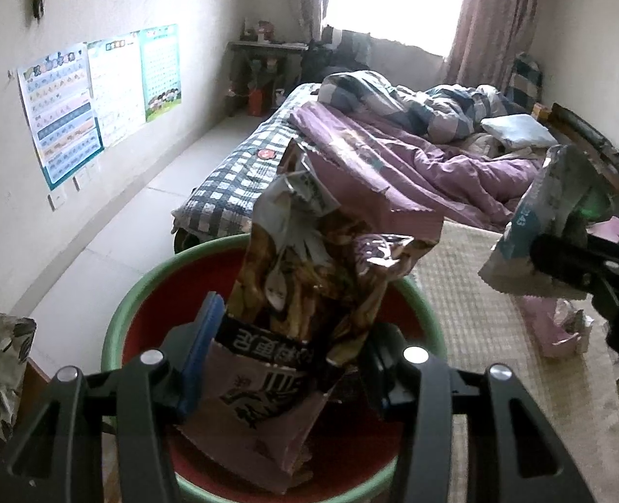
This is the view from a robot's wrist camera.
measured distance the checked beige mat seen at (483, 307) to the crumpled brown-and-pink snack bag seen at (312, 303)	30.7 cm
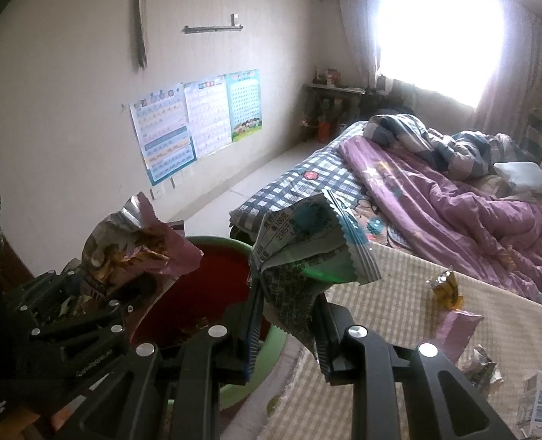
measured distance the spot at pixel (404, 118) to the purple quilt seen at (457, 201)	88.4 cm
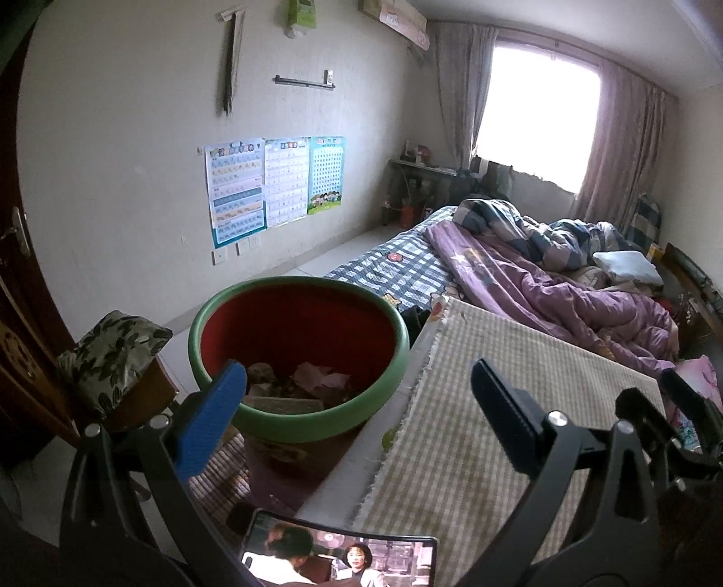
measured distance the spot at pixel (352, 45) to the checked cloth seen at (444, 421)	228.6 cm
